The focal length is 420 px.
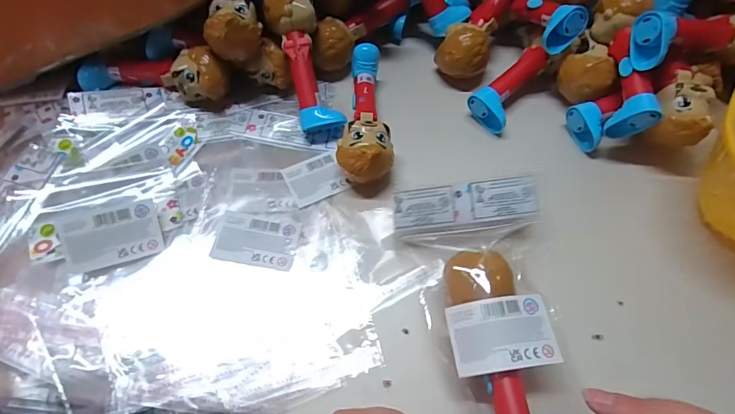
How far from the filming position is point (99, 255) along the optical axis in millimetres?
287

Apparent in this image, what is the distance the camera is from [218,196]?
0.33 metres

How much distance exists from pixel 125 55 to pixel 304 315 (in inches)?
10.65

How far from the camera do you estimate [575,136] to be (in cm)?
34.2

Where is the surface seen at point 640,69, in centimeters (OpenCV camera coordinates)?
(19.9, -10.1, 30.4)

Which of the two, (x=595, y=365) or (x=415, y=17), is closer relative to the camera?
(x=595, y=365)

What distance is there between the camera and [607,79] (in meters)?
0.33

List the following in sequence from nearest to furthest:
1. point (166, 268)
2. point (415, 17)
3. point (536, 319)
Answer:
point (536, 319)
point (166, 268)
point (415, 17)

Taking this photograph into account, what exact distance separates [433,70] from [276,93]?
0.15 metres

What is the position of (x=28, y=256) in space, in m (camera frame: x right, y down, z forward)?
(-0.234, 0.034, 0.287)

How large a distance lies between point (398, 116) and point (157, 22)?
0.21 meters

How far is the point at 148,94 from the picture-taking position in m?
0.35

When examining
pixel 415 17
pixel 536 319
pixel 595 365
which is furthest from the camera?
pixel 415 17

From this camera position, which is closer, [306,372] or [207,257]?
[306,372]

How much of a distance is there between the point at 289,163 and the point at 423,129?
12.0cm

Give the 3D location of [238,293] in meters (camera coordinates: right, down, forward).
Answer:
(-0.090, 0.060, 0.290)

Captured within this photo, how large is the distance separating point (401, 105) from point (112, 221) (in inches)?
9.73

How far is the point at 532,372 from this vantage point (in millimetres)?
262

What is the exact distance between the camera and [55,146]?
0.33 meters

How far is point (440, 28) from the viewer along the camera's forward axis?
0.38 metres

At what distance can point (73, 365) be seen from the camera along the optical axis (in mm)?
264

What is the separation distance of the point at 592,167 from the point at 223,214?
11.18 inches
